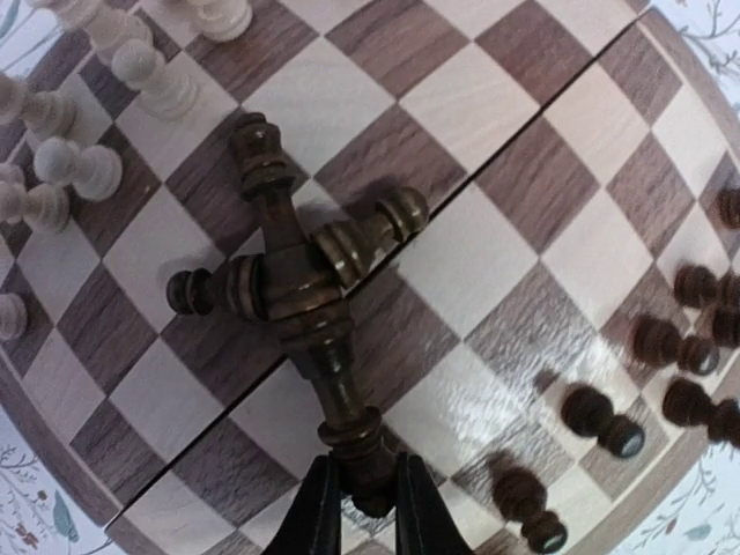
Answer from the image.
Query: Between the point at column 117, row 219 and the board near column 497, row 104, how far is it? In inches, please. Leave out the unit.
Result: 4.5
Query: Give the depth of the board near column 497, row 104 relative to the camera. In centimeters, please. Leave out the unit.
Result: 9.8
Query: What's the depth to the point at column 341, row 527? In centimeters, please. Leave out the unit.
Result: 6.3
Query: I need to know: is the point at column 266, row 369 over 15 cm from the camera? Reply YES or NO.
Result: NO.
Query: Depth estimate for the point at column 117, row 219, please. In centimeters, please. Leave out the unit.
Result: 9.9
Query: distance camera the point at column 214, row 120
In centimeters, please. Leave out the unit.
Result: 9.8
